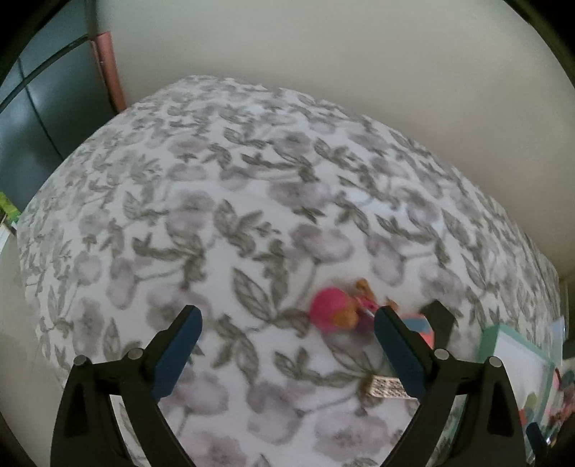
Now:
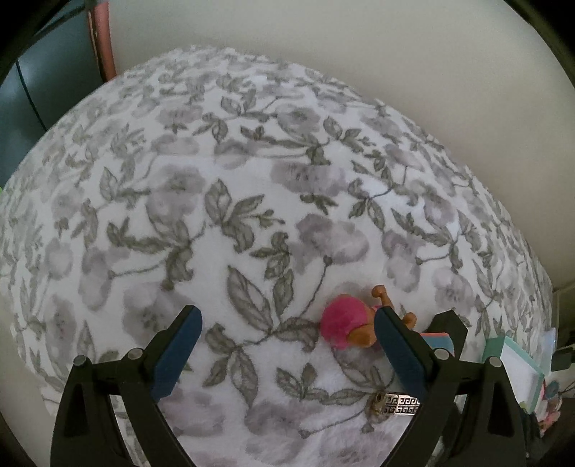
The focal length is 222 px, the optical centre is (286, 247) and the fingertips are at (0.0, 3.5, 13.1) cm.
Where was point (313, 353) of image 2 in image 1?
[305, 338]
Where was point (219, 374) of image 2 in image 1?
[225, 356]
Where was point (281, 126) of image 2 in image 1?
[276, 151]
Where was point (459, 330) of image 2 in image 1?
[445, 318]
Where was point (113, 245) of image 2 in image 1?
[138, 255]
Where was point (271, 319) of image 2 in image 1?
[269, 310]
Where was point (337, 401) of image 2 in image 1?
[330, 383]
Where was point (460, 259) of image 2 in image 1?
[447, 254]
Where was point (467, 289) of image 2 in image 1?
[455, 282]
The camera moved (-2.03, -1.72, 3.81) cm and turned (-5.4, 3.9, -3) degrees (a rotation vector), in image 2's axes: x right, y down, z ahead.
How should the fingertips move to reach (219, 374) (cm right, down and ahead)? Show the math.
Match in image 1: (225, 356)
Lens distortion: too large to triangulate
Depth by eye: about 14.0 cm
Right of the camera: about -5.0 cm
Down from the camera: about 9.5 cm
Offset = (right, down, depth) - fingertips = (-5.0, 9.5, 14.0) - (0.0, 3.5, 13.1) = (-5.0, 6.0, 0.9) cm
Would the fingertips close on that exact spot? no
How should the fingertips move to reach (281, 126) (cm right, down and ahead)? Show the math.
Match in image 1: (276, 151)
Lens distortion: significant, but it mostly cancels in the depth
With the camera's turn undone = (276, 151) rotated by (5.4, -3.9, 3) degrees = (266, 124)
Shift in x = 266 - 281 = -15 px
Pixels from centre = 266 - 286 = -20 px
Depth = (focal length * move right - pixels from centre * move ahead) / shift = (222 * (-2.03) - (-20) * 3.81) / (-15) = (-450.66 - (-76.2)) / (-15) = -374.46 / (-15) = 25.0 cm
Right of the camera: about -0.7 cm
Down from the camera: about -15.3 cm
Offset = (right, down, depth) - fingertips = (-0.7, -15.3, 25.0) - (0.0, 3.5, 13.1) = (-0.7, -18.8, 11.9) cm
Would the fingertips close on that exact spot? no
